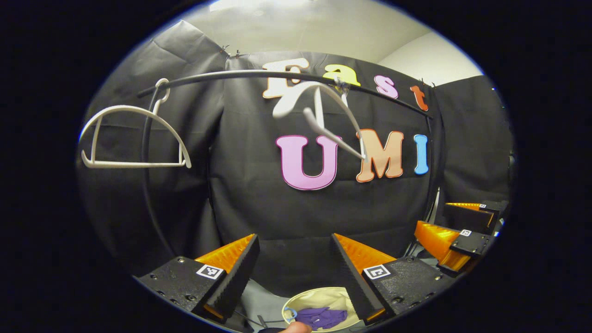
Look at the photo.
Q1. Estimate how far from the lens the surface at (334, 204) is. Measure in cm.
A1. 64.2 centimeters.

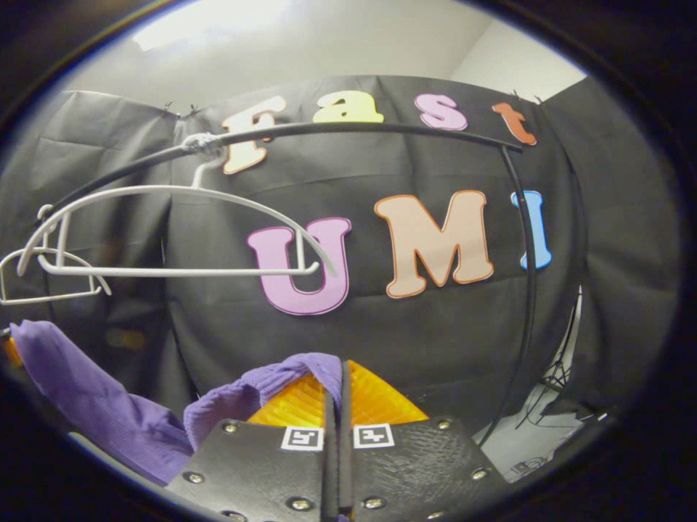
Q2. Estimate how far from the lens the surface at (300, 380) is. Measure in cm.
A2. 10.9 centimeters.

